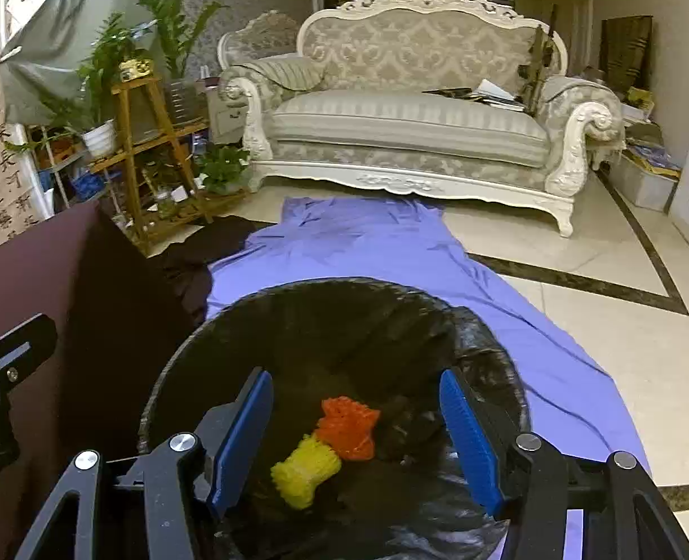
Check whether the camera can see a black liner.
Yes.
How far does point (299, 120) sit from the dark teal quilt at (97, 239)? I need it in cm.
Not found.
